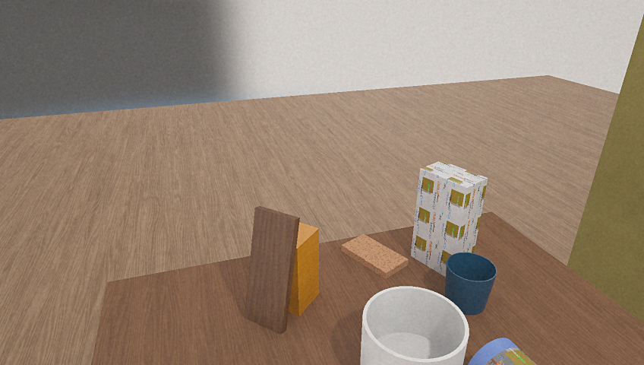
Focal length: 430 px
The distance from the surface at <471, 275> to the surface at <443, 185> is 136mm.
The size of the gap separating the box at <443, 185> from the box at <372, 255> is 23mm.
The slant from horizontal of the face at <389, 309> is 90 degrees.
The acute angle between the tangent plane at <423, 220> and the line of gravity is 0 degrees.
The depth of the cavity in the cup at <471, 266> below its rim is 58mm.
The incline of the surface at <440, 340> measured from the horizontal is 89 degrees.
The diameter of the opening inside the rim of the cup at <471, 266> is 62mm.
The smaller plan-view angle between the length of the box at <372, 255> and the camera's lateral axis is 49 degrees.
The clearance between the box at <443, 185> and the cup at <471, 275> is 13mm.
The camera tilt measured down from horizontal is 26 degrees.
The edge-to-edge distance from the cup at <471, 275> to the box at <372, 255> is 77mm.
